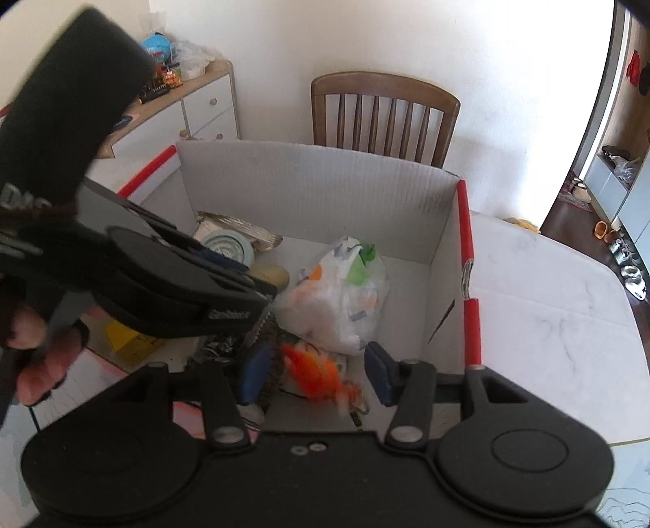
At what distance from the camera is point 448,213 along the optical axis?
0.800ft

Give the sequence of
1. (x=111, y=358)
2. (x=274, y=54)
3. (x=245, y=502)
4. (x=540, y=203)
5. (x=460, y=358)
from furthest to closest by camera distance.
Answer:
1. (x=540, y=203)
2. (x=274, y=54)
3. (x=111, y=358)
4. (x=460, y=358)
5. (x=245, y=502)

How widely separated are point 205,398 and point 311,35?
3.439 feet

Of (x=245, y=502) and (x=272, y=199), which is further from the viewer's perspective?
(x=272, y=199)

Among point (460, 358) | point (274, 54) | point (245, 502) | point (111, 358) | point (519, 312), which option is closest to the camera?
point (245, 502)

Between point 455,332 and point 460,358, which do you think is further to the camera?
point 455,332

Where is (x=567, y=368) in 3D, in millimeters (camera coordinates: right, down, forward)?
(256, 93, 220)

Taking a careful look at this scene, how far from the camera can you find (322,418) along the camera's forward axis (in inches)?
8.13

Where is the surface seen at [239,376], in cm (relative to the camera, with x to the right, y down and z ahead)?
(-2.5, 3.2, 9.2)

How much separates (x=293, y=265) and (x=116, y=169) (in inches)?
17.39

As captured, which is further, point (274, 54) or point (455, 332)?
point (274, 54)

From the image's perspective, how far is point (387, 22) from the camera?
652 millimetres

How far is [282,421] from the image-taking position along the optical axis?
205mm

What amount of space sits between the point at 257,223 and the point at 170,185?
0.105 metres

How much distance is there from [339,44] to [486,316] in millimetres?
923

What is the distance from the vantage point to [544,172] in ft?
2.808

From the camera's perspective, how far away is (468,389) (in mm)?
76

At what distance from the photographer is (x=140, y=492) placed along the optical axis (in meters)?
0.035

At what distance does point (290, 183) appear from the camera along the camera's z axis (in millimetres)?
273

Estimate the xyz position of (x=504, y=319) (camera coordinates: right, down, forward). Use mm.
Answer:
(187, 42, 261)

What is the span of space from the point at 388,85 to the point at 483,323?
0.804m

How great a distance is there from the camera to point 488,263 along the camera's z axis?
30.7cm

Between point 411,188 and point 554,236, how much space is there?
1.976m
